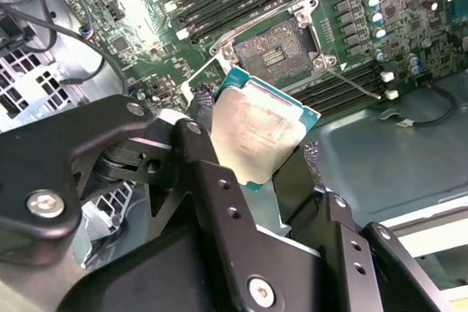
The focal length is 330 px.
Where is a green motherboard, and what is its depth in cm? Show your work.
Pixel: (297, 23)
Opposite edges: (94, 40), (462, 40)
Size in the image = 462 - 94 = 368 px
Physical size: about 32.1 cm
Depth = focal length * physical size / size in the image = 330 * 32.1 / 368 = 28.8 cm
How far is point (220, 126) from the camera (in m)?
0.143
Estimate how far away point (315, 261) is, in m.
0.089
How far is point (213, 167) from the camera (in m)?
0.091
